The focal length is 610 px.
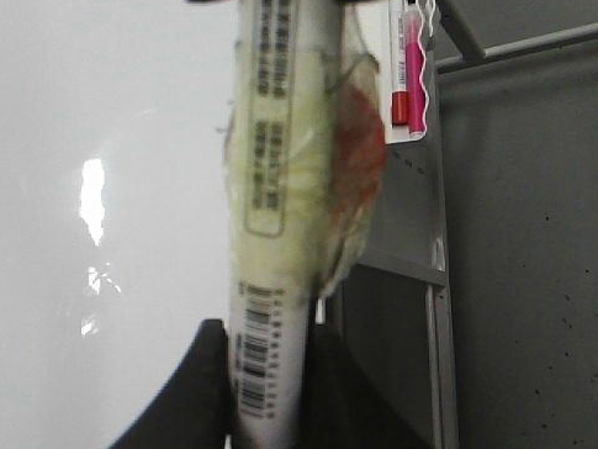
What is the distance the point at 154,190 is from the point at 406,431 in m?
0.343

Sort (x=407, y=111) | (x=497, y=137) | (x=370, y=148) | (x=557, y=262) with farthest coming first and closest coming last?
(x=497, y=137), (x=557, y=262), (x=407, y=111), (x=370, y=148)

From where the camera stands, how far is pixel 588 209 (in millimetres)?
1148

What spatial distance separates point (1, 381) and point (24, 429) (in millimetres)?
30

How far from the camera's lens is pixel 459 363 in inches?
48.11

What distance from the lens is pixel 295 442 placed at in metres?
0.101

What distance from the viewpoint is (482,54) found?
120.7 centimetres

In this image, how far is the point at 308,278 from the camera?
0.294 feet

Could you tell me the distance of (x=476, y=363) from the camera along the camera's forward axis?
120.8 cm

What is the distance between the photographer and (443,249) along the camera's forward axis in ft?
2.742

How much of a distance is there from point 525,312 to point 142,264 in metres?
0.952

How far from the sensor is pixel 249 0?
7.4 cm

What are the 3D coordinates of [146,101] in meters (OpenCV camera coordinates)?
(-0.105, -0.084, 0.410)

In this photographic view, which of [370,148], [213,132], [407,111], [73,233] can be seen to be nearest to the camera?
[370,148]

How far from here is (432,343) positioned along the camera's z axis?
789 millimetres

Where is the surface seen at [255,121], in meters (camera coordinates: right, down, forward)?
(-0.006, -0.014, 0.080)

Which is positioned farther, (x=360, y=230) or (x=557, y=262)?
(x=557, y=262)

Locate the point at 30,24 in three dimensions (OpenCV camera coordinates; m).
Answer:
(-0.175, -0.130, 0.385)

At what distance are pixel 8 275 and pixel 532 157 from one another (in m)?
1.079

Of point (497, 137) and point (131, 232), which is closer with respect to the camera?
point (131, 232)

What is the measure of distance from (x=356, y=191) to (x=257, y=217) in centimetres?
1.5

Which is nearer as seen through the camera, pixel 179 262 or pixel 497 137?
pixel 179 262

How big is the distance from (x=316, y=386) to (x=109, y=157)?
332 mm
